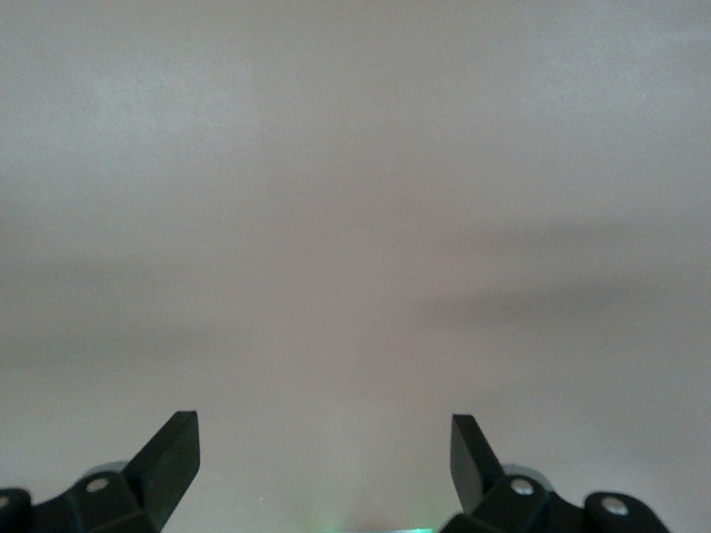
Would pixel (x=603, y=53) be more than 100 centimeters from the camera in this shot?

no

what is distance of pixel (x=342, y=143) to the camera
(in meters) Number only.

0.484

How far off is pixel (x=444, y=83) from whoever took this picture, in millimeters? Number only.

467

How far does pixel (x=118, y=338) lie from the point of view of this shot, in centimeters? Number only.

54.6

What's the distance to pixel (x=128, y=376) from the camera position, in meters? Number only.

0.560

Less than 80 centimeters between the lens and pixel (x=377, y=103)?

yes

